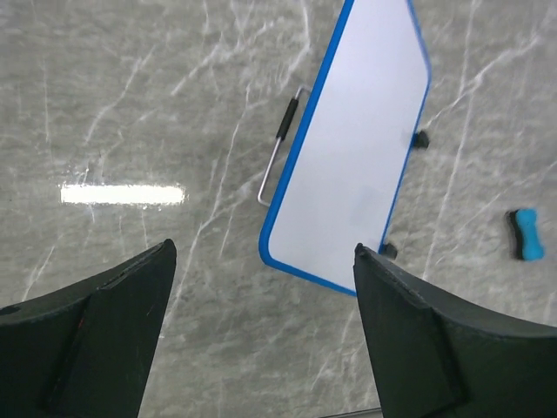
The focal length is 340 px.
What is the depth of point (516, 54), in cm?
51.2
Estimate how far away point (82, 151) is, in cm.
34.3
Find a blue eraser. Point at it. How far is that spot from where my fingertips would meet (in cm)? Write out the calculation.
Where the fingertips would meet: pixel (263, 251), depth ≈ 14.9 cm
Blue eraser: pixel (528, 248), depth ≈ 46.1 cm
Ahead = object depth - fingertip depth = 46.1 - 14.9 = 31.2 cm
Right of the fingertips ≈ 35.0 cm
Down from the fingertips ≈ 3.3 cm
Distance = √(ahead² + right² + down²) = √(31.2² + 35.0² + 3.3²) = 47.0 cm
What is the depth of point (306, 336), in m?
0.39
